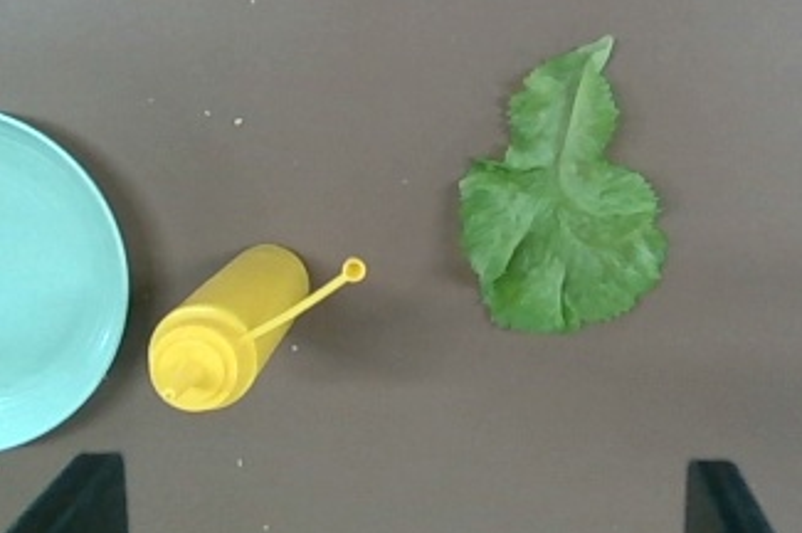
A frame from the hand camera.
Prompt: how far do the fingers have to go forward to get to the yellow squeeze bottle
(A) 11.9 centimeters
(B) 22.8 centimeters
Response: B

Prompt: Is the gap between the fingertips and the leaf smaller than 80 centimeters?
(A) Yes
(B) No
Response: A

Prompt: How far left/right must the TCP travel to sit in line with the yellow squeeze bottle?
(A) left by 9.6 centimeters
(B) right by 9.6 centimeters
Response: A

